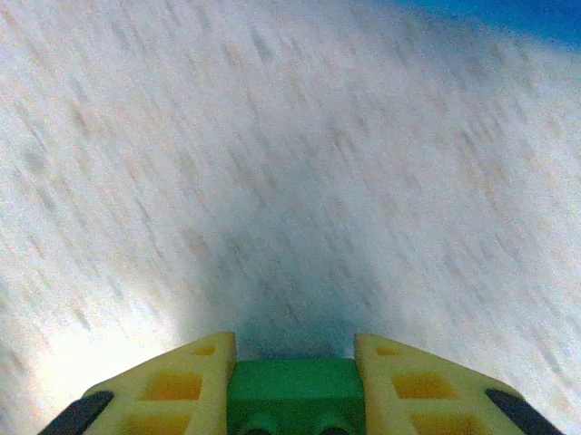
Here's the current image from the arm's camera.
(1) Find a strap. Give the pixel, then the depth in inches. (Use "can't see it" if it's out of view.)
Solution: can't see it
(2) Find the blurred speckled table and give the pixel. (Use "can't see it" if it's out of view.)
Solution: x=272, y=181
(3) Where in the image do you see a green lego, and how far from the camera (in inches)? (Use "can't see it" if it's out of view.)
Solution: x=295, y=391, 2.8 in
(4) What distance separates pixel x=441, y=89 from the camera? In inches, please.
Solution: 3.7
